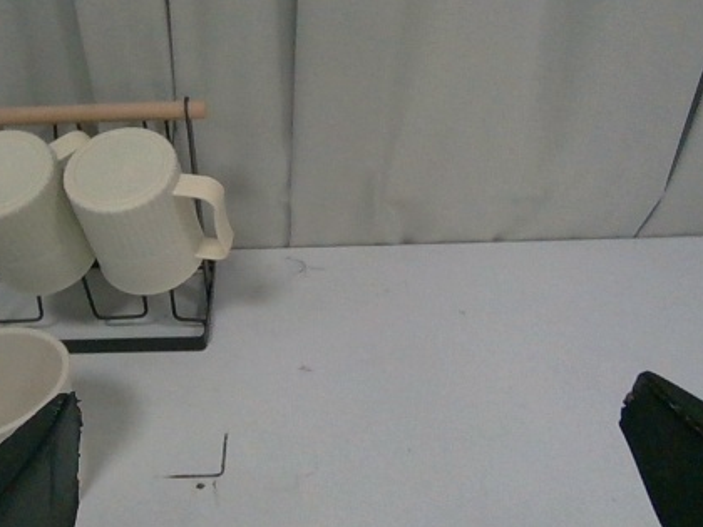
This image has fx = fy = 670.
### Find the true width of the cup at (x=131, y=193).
9.1 cm

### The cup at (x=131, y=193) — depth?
42.5 cm

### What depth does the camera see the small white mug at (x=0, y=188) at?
42.8 cm

